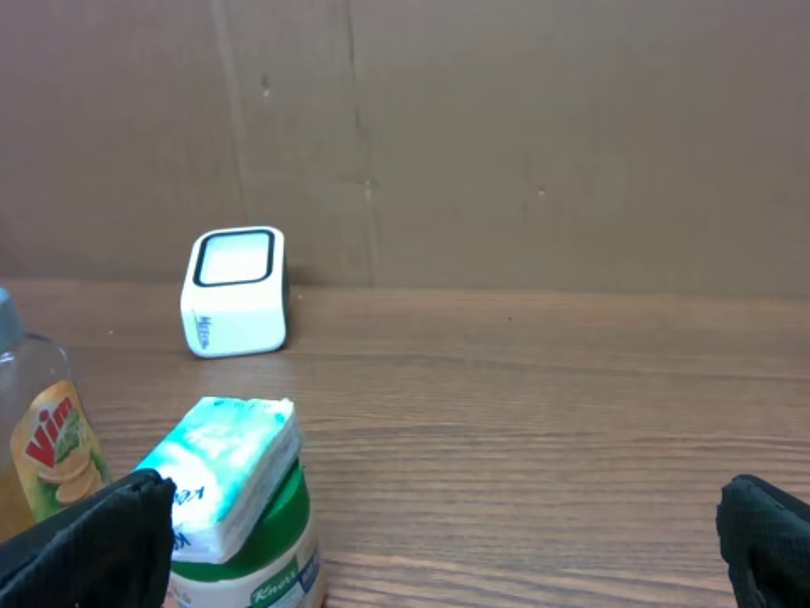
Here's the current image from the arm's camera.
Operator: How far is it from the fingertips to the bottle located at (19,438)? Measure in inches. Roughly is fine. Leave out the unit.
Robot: 10
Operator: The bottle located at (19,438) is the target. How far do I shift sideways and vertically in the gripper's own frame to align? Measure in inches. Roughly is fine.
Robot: 8 left / 4 down
